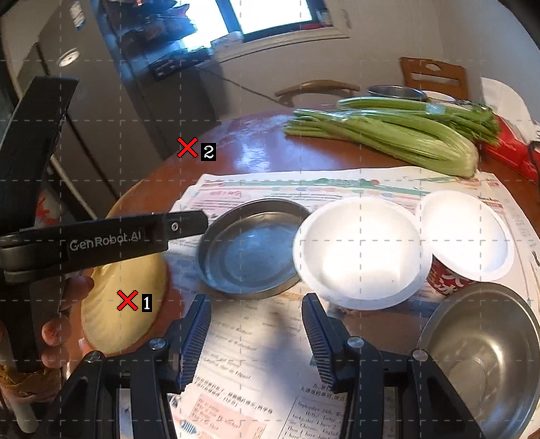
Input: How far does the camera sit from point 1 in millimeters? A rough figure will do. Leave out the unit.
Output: 212
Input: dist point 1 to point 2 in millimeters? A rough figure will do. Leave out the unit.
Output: 539
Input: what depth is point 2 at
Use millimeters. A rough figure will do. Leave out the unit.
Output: 641
